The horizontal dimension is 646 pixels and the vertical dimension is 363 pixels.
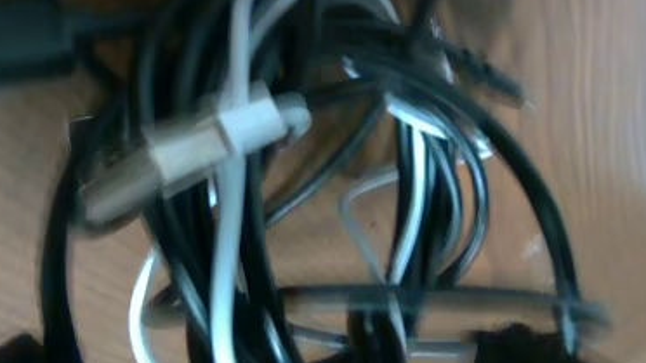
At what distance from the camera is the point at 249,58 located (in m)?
0.08

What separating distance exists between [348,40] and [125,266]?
0.09 m

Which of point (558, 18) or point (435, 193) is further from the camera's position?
point (558, 18)

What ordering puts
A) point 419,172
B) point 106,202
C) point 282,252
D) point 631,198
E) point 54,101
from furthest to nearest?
point 631,198
point 282,252
point 419,172
point 54,101
point 106,202

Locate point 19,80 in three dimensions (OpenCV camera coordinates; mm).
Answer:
(-45, -15, 79)

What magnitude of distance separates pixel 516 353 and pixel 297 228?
10.6 cm

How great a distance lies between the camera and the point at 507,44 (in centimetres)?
18.6

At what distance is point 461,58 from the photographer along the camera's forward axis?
17.5 centimetres

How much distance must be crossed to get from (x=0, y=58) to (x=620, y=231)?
15.43 inches

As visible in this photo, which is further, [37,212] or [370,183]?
[370,183]

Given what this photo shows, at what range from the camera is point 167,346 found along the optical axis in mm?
187

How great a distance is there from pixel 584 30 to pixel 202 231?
0.18 metres

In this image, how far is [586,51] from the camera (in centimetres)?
21.6

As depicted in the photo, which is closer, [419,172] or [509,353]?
[509,353]

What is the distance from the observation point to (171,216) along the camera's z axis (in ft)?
0.26

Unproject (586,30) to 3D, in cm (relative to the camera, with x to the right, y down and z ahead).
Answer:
(9.3, -5.4, 20.8)

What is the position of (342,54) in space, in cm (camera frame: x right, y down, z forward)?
(0.4, -2.5, 11.2)

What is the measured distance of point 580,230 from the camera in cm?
33.8

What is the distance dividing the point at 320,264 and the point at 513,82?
0.306 ft

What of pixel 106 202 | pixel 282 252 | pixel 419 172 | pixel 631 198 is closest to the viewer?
pixel 106 202

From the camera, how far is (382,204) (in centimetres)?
20.3

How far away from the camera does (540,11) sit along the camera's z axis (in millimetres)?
185
